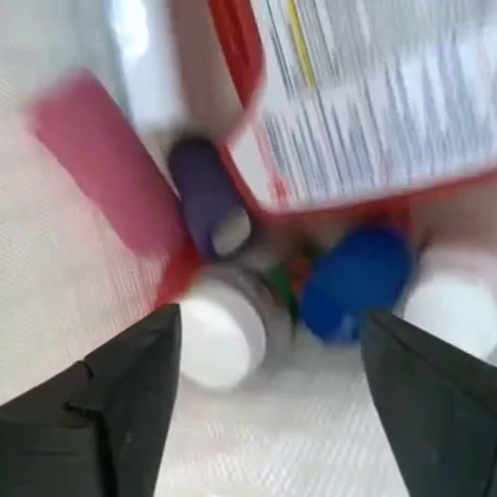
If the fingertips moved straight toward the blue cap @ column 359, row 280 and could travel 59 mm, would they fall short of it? yep
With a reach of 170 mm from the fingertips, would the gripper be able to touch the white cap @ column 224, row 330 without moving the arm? yep
